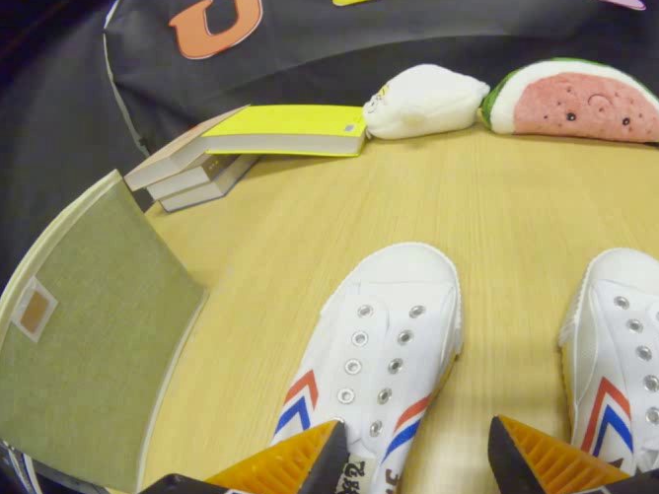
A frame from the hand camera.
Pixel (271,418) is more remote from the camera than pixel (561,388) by 0.063 m.
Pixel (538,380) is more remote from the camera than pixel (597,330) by 0.029 m.
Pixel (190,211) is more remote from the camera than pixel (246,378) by 0.326 m.
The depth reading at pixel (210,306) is 0.321 m.
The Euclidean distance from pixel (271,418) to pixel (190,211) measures 0.476 m.
